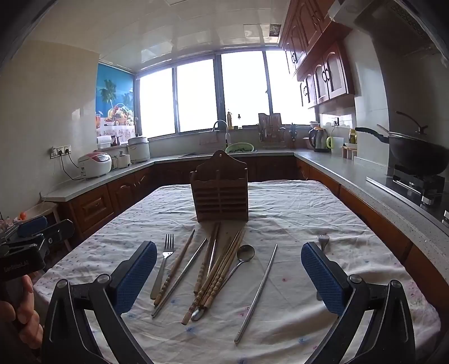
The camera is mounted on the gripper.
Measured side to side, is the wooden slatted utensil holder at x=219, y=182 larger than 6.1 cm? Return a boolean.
True

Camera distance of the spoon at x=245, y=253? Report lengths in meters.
0.303

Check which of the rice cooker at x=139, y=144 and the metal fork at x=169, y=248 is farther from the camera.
rice cooker

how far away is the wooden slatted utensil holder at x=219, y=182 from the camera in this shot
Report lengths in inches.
16.6

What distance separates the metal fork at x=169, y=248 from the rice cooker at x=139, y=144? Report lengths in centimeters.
172.9

